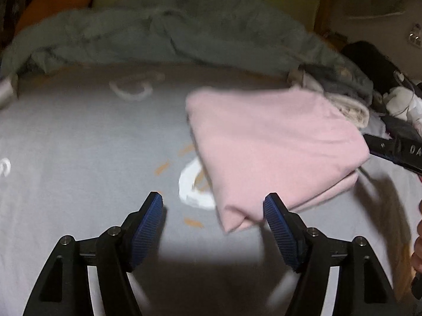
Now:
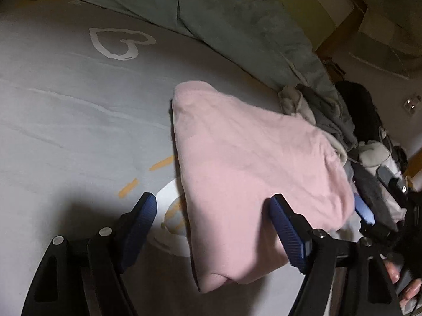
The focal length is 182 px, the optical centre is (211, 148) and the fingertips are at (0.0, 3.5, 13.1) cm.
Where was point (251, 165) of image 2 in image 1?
[257, 134]
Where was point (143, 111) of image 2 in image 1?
[166, 124]
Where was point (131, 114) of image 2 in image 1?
[157, 128]
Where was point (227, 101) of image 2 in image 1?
[229, 95]
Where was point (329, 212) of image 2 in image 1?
[339, 154]
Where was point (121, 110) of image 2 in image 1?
[148, 127]
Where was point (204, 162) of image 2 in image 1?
[215, 142]
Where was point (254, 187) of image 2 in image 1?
[262, 148]
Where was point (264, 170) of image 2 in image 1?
[269, 134]
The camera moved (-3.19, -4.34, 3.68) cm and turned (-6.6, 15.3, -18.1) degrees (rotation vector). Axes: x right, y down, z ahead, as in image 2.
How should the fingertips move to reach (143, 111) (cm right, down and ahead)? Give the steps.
In image 1: (166, 124)
Lens distortion: small
Without the rotation = (166, 124) rotated by (6.6, -15.3, 18.1) degrees = (123, 76)
Parallax in y = 76 - 111 = -35 px
Pixels from centre = 76 - 148 = -72 px
Depth = (focal length * move down - pixels from centre * move ahead) / parallax = (182 * (-4.34) - (-72) * 3.68) / (-35) = (-789.88 - (-264.96)) / (-35) = -524.92 / (-35) = 15.0 cm
Right of the camera ~ -6.0 cm
Down from the camera ~ -3.2 cm
From the fingertips = (right, down, depth) - fingertips = (-6.0, -3.2, 15.0) - (0.0, 3.5, 13.1) = (-6.0, -6.7, 1.9) cm
Between the fingers? no
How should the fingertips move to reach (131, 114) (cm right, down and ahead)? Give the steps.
In image 1: (157, 128)
Lens distortion: small
Without the rotation = (157, 128) rotated by (6.6, -15.3, 18.1) degrees = (111, 76)
Parallax in y = 76 - 114 = -38 px
Pixels from centre = 76 - 148 = -72 px
Depth = (focal length * move down - pixels from centre * move ahead) / parallax = (182 * (-4.34) - (-72) * 3.68) / (-38) = (-789.88 - (-264.96)) / (-38) = -524.92 / (-38) = 13.8 cm
Right of the camera ~ -6.6 cm
Down from the camera ~ -2.8 cm
From the fingertips = (right, down, depth) - fingertips = (-6.6, -2.8, 13.8) - (0.0, 3.5, 13.1) = (-6.6, -6.3, 0.7) cm
Between the fingers? no
